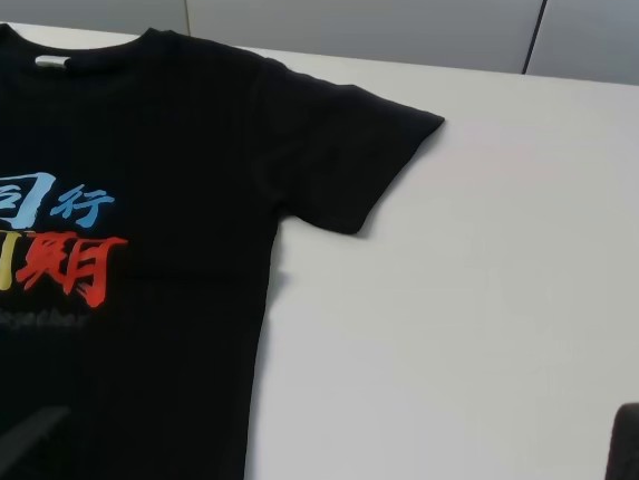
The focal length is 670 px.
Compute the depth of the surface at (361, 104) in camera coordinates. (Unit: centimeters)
About 61.6cm from the camera.
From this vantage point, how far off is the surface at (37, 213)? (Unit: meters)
About 0.506m.
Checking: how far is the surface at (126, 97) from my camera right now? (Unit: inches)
Roughly 24.1in.
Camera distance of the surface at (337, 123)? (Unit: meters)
That's 0.597m.
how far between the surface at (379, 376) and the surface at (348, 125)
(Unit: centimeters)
My estimate is 25.5cm.
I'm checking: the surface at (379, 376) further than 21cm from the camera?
Yes.
